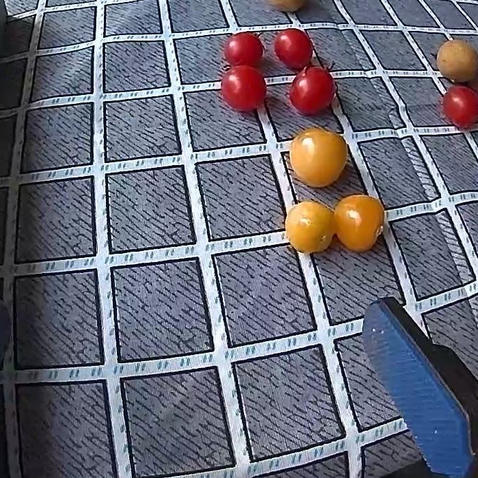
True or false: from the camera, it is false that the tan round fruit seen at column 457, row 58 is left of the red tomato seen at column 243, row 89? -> true
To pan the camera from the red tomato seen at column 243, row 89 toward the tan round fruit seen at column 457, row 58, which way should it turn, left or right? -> right
